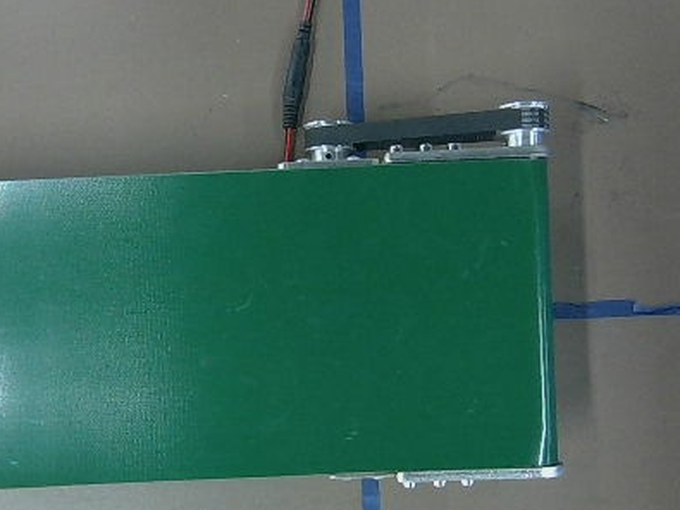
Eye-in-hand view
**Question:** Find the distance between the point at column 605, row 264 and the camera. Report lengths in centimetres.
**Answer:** 45.3 cm.

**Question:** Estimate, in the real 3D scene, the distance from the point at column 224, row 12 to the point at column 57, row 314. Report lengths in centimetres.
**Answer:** 19.4 cm.

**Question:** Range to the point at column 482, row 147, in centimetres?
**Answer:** 39.7 cm.

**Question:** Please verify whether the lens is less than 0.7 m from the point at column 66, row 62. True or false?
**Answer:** True.

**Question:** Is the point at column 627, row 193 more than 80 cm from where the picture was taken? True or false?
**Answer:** False.

